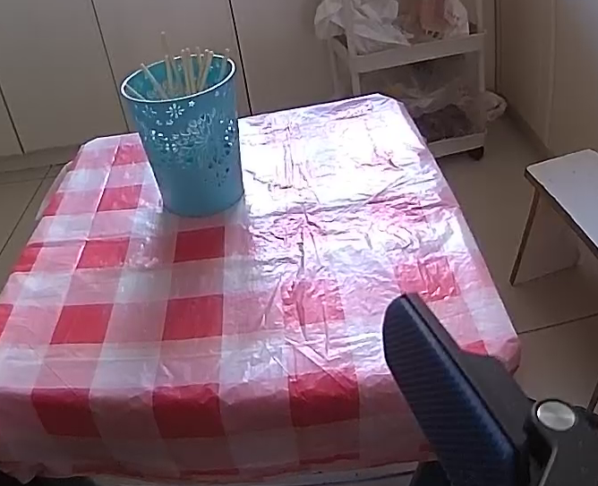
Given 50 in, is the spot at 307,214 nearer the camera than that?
yes
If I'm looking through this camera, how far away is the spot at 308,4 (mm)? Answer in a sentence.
The z-distance from the camera to the spot at 308,4 is 1363 mm.
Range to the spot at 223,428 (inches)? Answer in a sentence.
The spot at 223,428 lies at roughly 17 in from the camera.
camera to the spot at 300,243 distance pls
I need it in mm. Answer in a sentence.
The spot at 300,243 has a depth from the camera of 586 mm.
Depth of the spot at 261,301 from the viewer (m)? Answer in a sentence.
From where the picture was taken, the spot at 261,301 is about 0.53 m away.
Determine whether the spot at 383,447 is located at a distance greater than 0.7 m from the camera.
no
